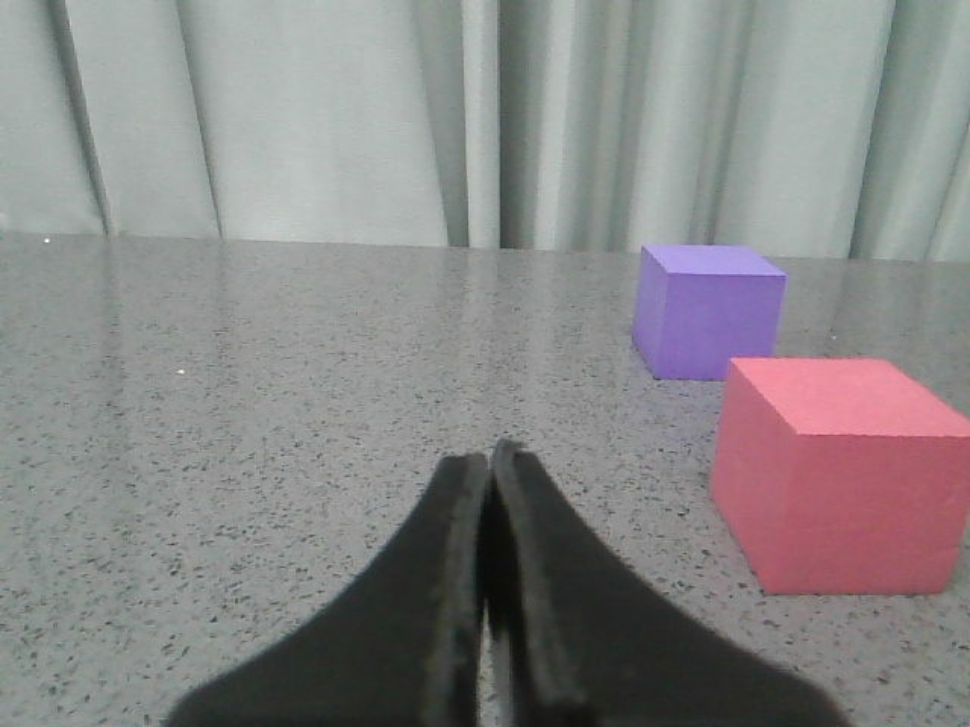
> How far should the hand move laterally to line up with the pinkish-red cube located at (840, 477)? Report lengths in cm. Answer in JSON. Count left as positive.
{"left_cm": -10.9}
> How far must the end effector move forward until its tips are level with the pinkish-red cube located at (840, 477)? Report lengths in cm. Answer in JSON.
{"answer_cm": 10.0}
